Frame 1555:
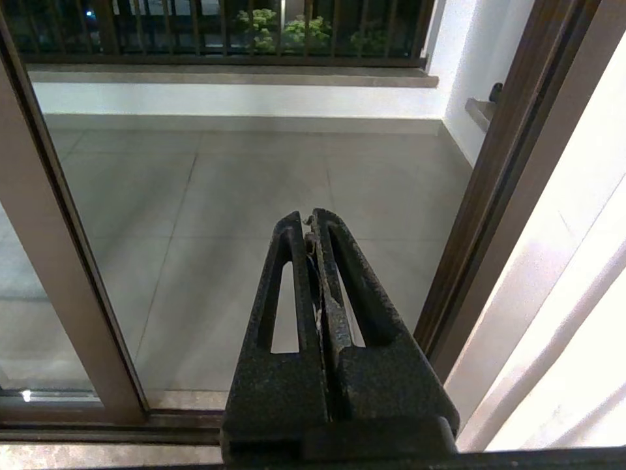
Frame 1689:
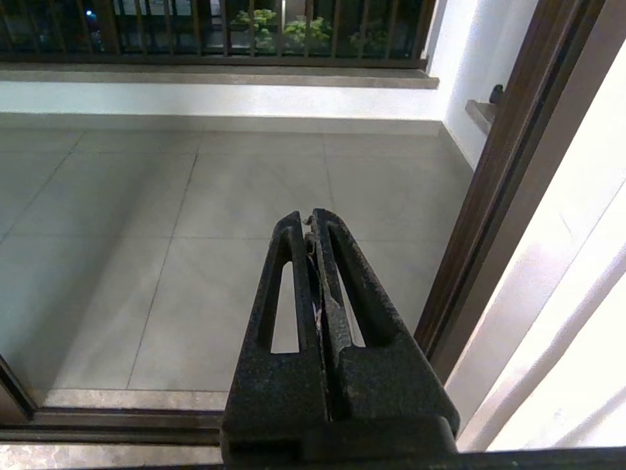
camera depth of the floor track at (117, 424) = 38 inches.
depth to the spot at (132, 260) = 51 inches.
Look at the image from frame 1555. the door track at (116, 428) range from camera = 38 inches.
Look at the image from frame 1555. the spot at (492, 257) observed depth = 28 inches.
